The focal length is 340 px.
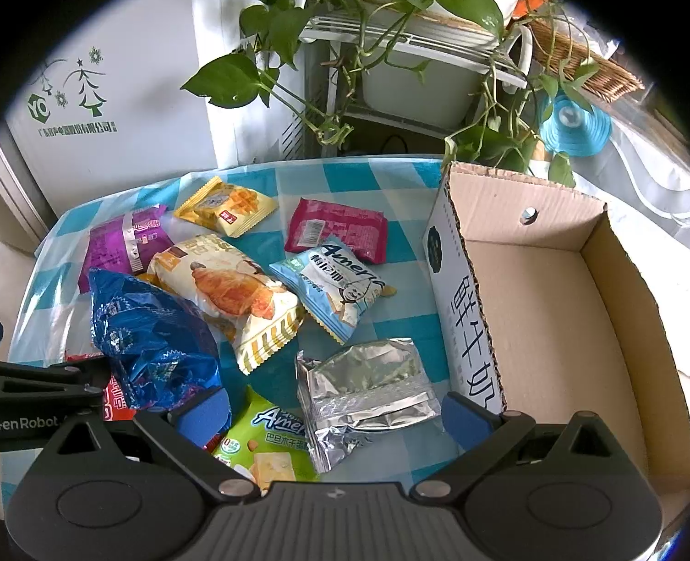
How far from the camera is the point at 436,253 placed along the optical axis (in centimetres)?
26.2

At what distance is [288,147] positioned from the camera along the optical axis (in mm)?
546

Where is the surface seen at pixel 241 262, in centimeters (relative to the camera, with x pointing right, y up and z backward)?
(-7.0, 1.3, -22.5)

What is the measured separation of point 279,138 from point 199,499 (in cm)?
52.6

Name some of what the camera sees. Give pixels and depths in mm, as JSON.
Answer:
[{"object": "crumpled blue bag", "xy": [153, 345], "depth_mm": 137}, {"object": "croissant pack", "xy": [236, 289], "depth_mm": 199}]

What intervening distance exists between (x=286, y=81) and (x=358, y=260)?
35.3 cm

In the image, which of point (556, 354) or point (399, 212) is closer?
point (556, 354)

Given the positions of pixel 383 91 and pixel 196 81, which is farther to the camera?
pixel 383 91

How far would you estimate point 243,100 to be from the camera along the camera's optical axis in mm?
226

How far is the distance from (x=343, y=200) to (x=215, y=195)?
13.2 cm

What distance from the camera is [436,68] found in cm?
46.1

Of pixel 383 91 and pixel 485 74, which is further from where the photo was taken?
pixel 383 91

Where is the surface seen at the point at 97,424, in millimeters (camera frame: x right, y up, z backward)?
(-61, -35, -62)

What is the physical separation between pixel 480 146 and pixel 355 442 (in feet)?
0.954

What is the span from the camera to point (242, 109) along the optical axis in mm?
361

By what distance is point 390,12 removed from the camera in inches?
9.07

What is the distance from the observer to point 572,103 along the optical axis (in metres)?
0.292

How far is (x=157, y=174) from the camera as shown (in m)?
0.384
